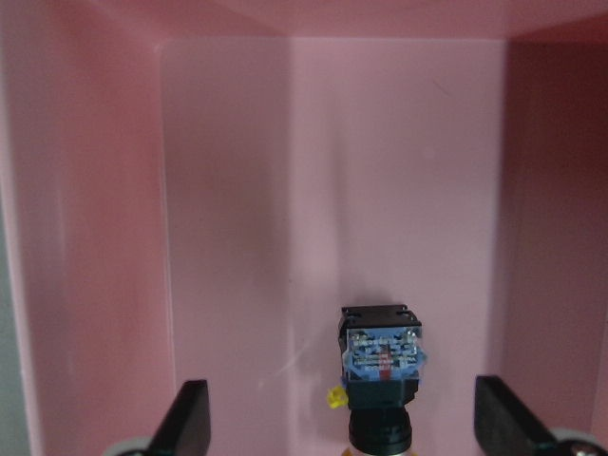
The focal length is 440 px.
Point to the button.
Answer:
(380, 375)

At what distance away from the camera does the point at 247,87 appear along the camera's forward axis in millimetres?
193

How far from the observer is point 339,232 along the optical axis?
206mm

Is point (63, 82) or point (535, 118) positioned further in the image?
point (535, 118)

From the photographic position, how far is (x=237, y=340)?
21.5 cm

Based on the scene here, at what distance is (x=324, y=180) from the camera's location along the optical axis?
202mm

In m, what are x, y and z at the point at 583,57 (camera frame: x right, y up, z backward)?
(0.123, 0.076, -0.194)

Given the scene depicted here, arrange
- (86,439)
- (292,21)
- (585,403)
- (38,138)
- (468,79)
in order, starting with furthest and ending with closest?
1. (585,403)
2. (468,79)
3. (292,21)
4. (86,439)
5. (38,138)

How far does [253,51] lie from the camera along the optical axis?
0.191 metres

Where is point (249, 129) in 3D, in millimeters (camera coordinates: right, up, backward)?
(-25, 45, -197)

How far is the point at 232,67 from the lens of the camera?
0.629ft

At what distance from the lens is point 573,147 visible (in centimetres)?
20.0

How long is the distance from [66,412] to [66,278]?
42 mm

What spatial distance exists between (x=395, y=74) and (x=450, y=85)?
25 mm

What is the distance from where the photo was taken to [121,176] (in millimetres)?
166

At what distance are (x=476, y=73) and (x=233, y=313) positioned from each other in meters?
0.156

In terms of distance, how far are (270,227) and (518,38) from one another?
5.38 inches

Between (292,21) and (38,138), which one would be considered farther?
(292,21)
